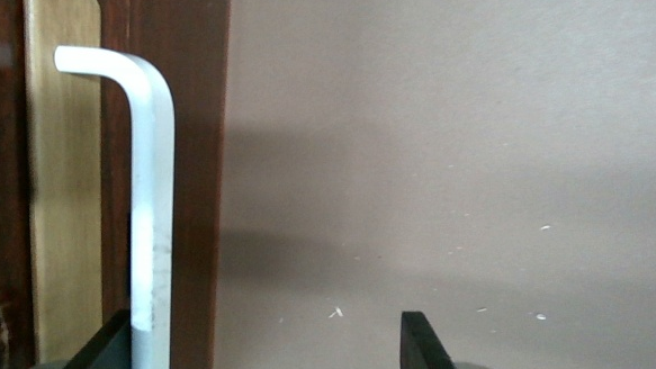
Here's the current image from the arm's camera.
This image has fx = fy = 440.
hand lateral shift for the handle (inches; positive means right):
-1.4
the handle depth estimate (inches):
5.0
